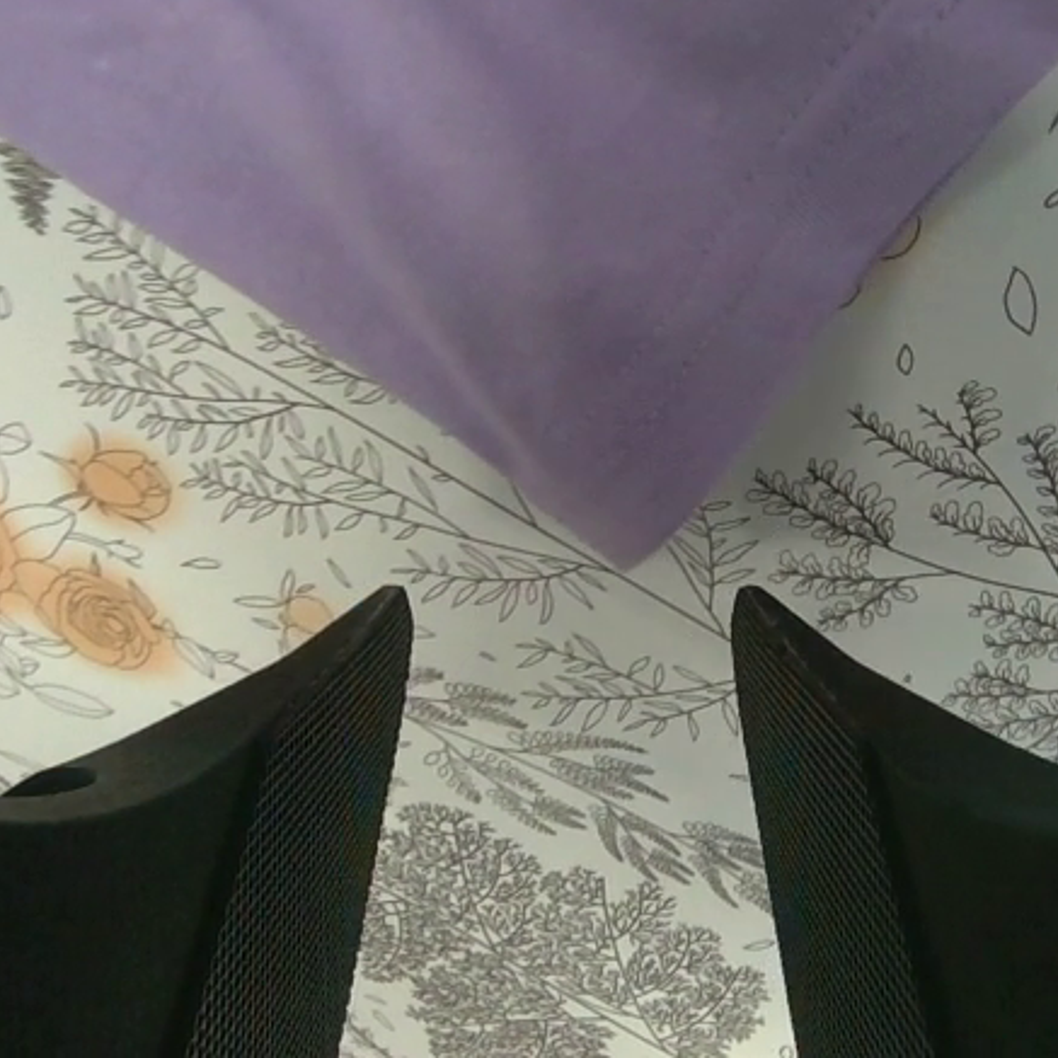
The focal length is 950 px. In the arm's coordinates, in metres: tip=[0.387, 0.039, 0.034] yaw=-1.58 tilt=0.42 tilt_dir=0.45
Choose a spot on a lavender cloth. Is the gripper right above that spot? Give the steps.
Lavender cloth: pixel (562, 156)
Where the gripper would land: (594, 538)
Error right in the picture: about -0.005 m
Error up in the picture: about 0.065 m
Picture right, in the arm's axes = (cos(yaw), sin(yaw)) = (cos(-1.58), sin(-1.58)) = (-0.009, -1.000)
Picture up, in the arm's axes = (-sin(yaw), cos(yaw)) = (1.000, -0.009)
Move = error right * picture right + error up * picture up = -0.005 * (-0.009, -1.000) + 0.065 * (1.000, -0.009) = (0.065, 0.004) m
Target = tip + move = (0.387, 0.039) + (0.065, 0.004) = (0.452, 0.043) m
Length of the move = sqrt(0.065^2 + 0.004^2) = 0.065 m
Lined up (within 0.02 m)? 0.065 >= 0.02, so no
